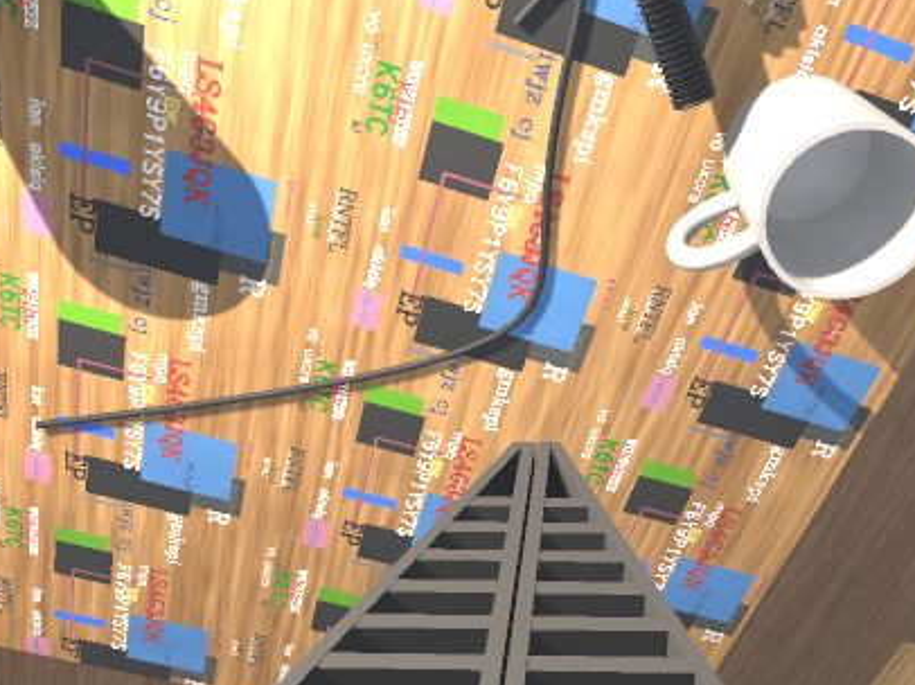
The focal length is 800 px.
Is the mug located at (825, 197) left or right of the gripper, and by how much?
Right 0.121 m

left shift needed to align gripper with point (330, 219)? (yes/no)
Yes

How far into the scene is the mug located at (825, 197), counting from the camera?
0.383 m

